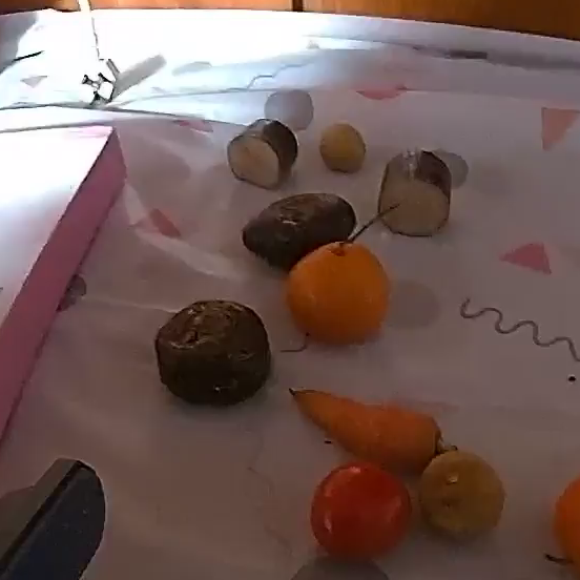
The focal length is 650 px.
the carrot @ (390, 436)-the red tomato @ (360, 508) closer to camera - the red tomato
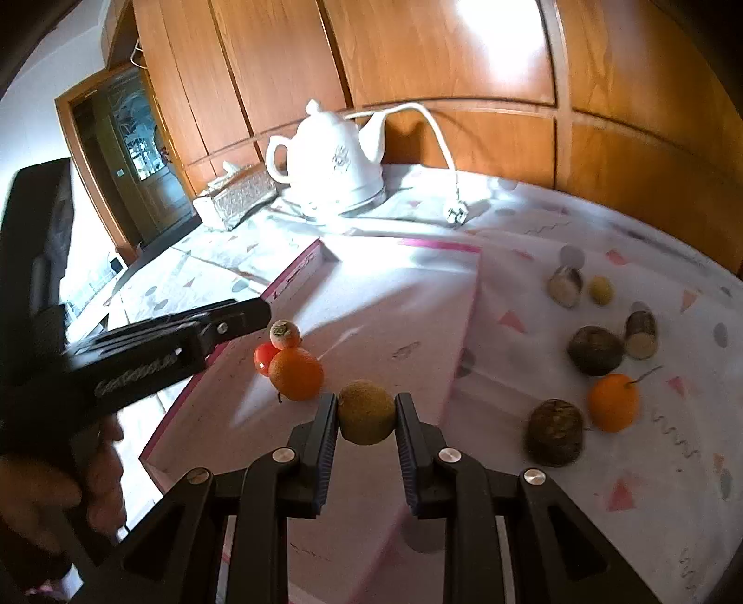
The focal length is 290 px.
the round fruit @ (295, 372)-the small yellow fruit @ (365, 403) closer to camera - the small yellow fruit
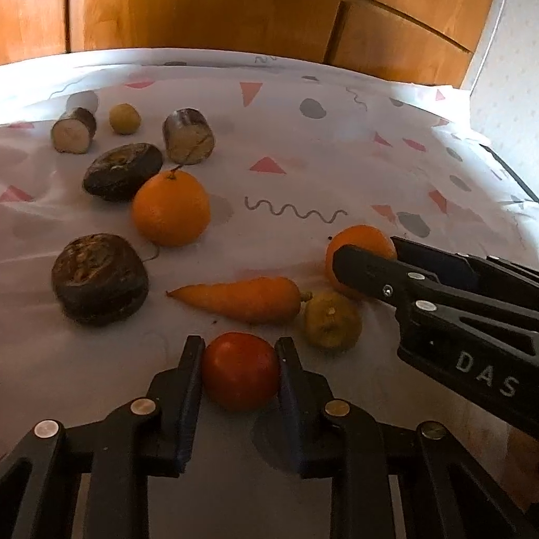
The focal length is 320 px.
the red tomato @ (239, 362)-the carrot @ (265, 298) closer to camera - the red tomato
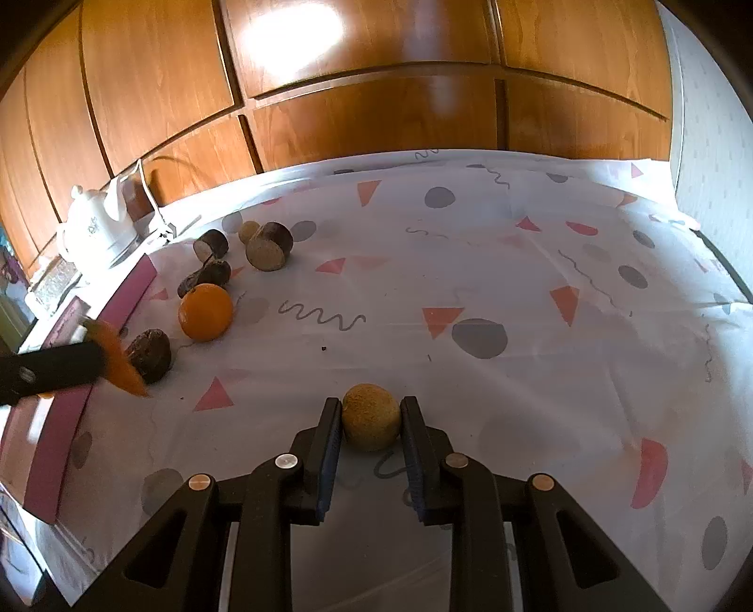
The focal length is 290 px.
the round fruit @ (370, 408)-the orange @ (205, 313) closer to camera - the round fruit
